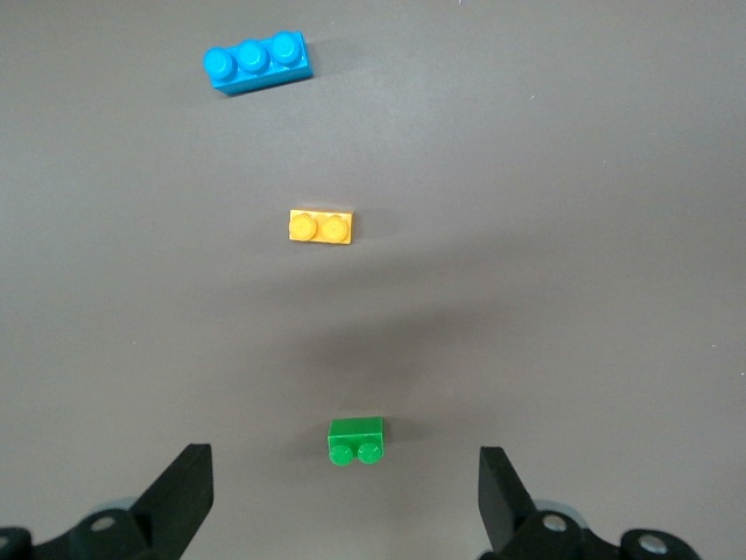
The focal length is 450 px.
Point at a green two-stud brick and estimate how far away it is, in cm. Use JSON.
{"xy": [353, 438], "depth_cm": 51.6}
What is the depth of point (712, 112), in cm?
46.9
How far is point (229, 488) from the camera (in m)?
0.575
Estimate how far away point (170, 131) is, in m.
0.471
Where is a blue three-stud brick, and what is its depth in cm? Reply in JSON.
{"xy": [252, 64], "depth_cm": 41.0}
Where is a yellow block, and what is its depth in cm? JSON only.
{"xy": [317, 226], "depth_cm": 46.1}
